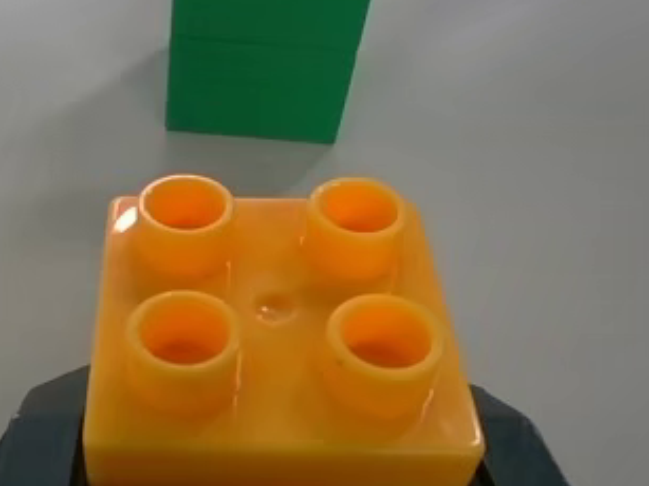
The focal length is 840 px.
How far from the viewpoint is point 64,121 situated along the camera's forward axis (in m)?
0.167

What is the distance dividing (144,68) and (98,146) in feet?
0.092

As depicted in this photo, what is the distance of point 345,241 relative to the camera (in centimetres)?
8.0

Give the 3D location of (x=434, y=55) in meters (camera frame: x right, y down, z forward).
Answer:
(0.024, -0.041, 0.198)

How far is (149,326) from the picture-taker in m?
0.069

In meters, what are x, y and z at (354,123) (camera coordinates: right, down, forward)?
(0.005, -0.024, 0.179)

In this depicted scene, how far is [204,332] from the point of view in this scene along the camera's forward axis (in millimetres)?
71

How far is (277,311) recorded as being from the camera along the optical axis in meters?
0.078

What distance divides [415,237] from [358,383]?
0.083 feet

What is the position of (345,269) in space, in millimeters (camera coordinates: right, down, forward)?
(2, 3, 82)

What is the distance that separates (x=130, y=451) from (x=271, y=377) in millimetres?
14

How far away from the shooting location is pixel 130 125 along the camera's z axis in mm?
169

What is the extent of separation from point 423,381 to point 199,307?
0.76 inches

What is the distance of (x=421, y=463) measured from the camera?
6.8 centimetres

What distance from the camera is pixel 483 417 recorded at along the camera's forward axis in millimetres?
79

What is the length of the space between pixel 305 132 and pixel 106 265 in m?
0.093

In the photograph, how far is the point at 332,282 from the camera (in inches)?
3.24
